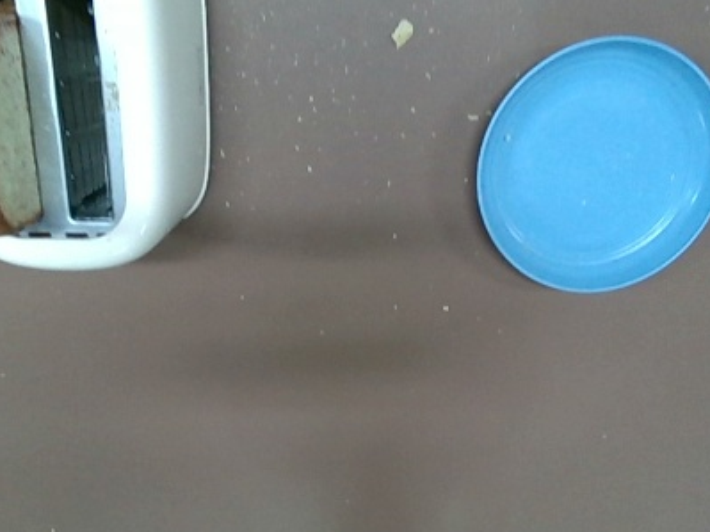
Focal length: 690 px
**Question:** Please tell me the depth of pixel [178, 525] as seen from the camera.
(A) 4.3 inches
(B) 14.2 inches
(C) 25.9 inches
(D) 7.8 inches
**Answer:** (C) 25.9 inches

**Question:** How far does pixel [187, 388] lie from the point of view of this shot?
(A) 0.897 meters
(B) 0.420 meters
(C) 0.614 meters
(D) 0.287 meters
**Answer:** (C) 0.614 meters

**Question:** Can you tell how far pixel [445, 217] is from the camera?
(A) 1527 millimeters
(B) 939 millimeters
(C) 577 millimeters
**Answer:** (C) 577 millimeters

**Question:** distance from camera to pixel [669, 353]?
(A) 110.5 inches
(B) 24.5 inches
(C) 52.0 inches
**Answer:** (B) 24.5 inches

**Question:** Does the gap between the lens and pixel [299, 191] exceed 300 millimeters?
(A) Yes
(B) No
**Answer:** (A) Yes

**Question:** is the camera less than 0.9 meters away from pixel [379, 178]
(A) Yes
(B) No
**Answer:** (A) Yes

